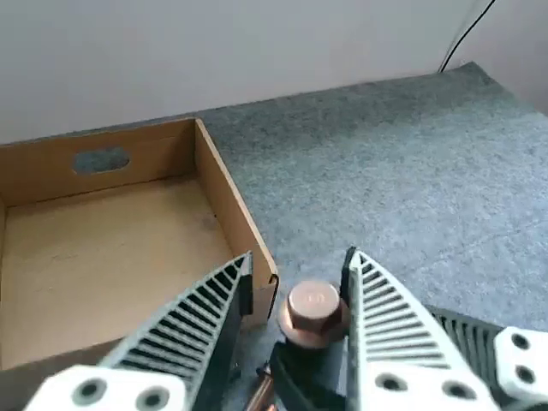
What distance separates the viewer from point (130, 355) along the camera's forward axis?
0.268 ft

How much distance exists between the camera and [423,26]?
1.766ft

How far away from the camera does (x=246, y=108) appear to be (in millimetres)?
473

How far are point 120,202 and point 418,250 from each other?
27.1cm

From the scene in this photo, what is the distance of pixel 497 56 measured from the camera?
647 millimetres

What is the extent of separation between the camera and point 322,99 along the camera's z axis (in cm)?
51.3

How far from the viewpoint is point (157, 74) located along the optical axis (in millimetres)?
433

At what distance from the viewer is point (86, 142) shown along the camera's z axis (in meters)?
0.316

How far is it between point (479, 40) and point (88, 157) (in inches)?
23.17

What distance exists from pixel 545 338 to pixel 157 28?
1.338 feet

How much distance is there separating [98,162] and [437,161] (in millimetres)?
367

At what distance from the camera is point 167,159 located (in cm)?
35.6

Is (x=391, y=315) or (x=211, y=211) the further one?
(x=211, y=211)

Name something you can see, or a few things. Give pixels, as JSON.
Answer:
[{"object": "copper bolt", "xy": [314, 311]}, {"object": "black sleeve", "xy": [298, 373]}, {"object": "cardboard box", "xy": [229, 205]}]

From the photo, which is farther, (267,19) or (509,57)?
(509,57)

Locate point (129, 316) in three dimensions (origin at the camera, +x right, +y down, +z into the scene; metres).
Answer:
(-0.096, 0.081, 0.271)

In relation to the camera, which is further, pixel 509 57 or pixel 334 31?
pixel 509 57

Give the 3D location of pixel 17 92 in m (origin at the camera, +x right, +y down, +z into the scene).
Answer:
(-0.249, -0.107, 0.386)
